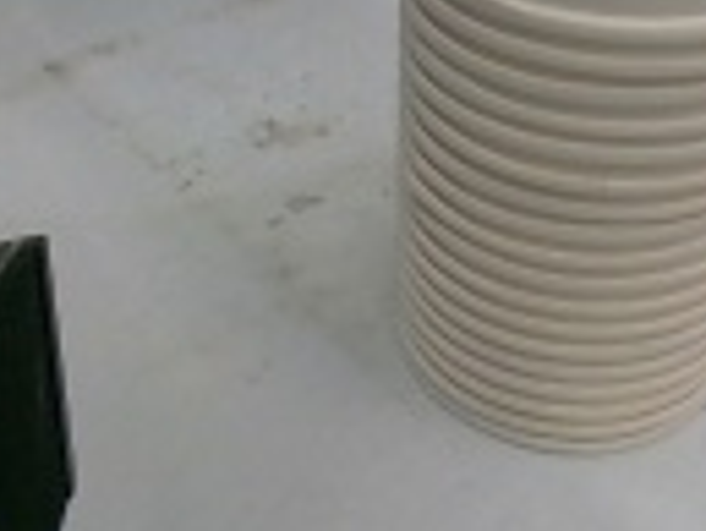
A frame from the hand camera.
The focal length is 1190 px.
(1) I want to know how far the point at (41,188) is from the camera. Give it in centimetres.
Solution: Close to 30.3 centimetres.
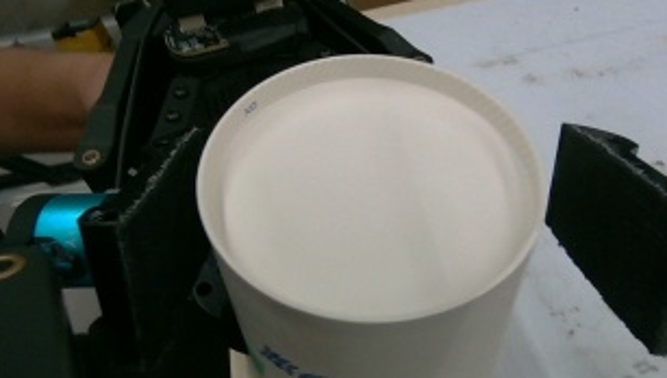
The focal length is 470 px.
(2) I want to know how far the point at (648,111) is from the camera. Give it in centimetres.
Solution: Close to 32.9 centimetres.
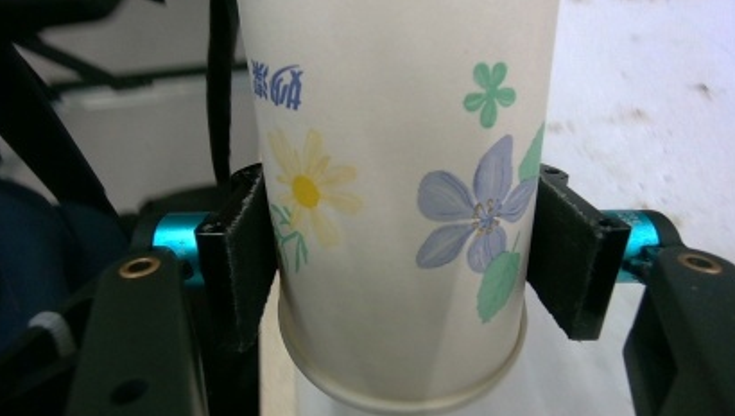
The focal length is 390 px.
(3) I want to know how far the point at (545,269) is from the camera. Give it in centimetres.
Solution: Close to 8.9 centimetres.
